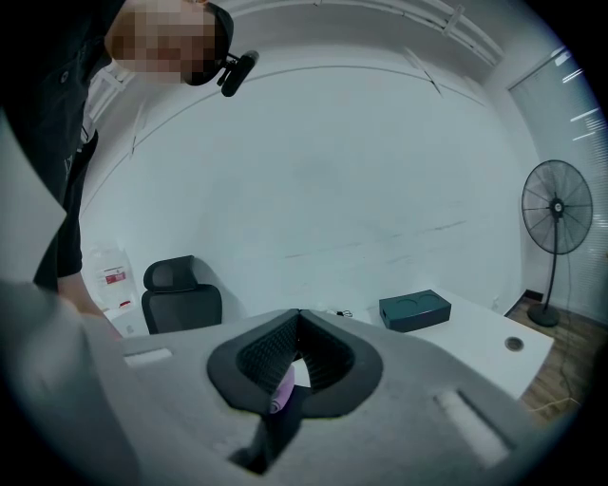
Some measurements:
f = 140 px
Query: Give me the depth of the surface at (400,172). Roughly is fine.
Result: It's 0.55 meters away.
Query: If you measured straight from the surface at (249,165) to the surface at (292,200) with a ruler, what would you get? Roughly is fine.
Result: I get 0.27 meters.
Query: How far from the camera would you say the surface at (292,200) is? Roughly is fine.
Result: Close to 0.59 meters.
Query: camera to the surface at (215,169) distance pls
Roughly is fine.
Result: Looks like 0.61 meters.
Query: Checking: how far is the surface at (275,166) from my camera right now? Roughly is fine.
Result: Estimated at 0.59 meters.
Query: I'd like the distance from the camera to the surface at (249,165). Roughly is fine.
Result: Estimated at 0.60 meters.
